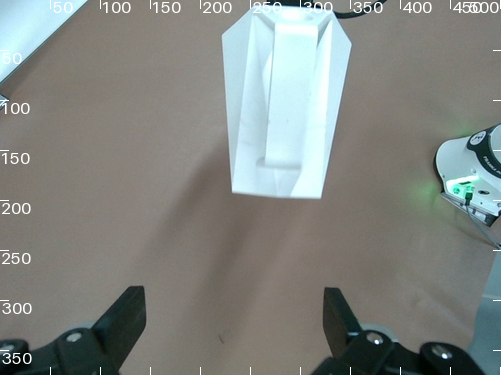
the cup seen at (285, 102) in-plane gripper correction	right 1 inch, up 5 inches
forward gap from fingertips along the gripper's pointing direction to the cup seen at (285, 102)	3 inches
